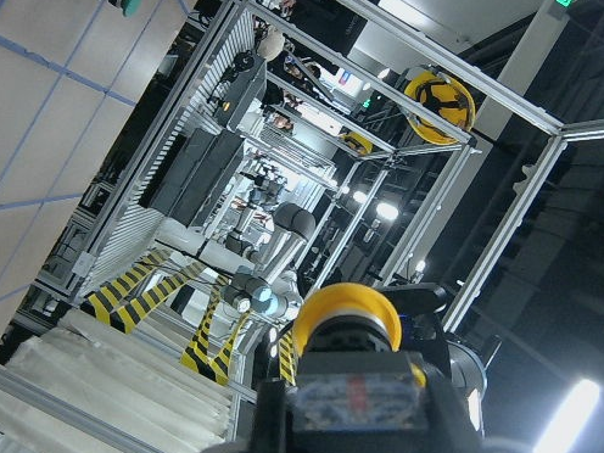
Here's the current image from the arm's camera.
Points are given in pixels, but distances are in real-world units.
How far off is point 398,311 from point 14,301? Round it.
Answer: Approximately 112 cm.
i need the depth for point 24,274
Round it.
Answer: Approximately 125 cm.
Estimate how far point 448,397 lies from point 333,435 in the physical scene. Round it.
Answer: Approximately 3 cm.
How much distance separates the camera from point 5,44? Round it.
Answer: Approximately 65 cm.
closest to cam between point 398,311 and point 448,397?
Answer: Point 448,397.
